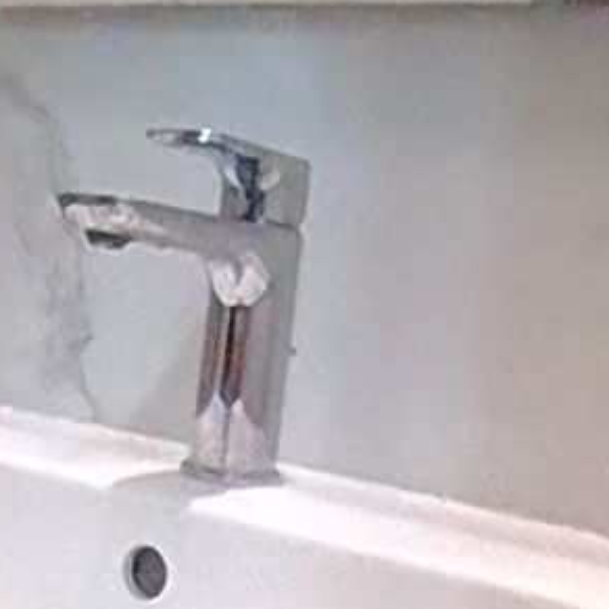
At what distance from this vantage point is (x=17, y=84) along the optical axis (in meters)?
0.78

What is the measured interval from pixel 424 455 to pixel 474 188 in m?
0.14

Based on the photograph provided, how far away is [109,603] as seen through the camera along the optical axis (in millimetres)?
588

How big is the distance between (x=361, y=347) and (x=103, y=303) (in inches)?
6.14

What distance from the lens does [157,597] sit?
0.58 m

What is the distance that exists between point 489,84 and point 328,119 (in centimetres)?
8.4

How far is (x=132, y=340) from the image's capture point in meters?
0.77

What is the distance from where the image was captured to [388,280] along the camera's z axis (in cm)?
72.0

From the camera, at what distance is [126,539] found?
1.922ft

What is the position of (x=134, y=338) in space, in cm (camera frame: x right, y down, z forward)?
(-9.8, 2.0, 77.0)

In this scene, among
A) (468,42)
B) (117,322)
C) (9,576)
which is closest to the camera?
(9,576)

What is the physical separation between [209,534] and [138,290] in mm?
226

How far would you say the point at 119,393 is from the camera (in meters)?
0.77

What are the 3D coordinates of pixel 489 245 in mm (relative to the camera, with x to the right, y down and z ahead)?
(97, -31, 713)

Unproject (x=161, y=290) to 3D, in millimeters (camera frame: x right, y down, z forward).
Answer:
(-81, -8, 755)

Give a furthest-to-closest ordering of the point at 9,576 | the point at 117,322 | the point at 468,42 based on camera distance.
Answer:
the point at 117,322 > the point at 468,42 > the point at 9,576

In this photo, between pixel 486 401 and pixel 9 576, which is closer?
pixel 9 576

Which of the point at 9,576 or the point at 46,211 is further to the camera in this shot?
the point at 46,211

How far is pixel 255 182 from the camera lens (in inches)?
24.26

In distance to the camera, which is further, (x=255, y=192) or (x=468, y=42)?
(x=468, y=42)

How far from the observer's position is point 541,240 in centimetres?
71.1

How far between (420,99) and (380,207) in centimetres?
6.0

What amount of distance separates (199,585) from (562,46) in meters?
0.33
